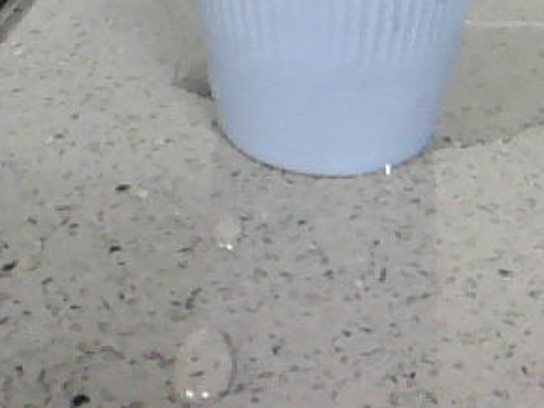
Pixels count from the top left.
Please tell me the depth of the spot at (48, 298) as seen from the camera. Answer in centimetres. Tell me briefly. 19.2 cm from the camera.
From this vantage point, how far off is the spot at (34, 331)? Answer in centimetres. Tell me briefly. It's 18.4 cm away.
The spot at (264, 284) and the spot at (241, 158): which one is nearer to the camera? Tell me briefly. Pretty sure it's the spot at (264, 284).
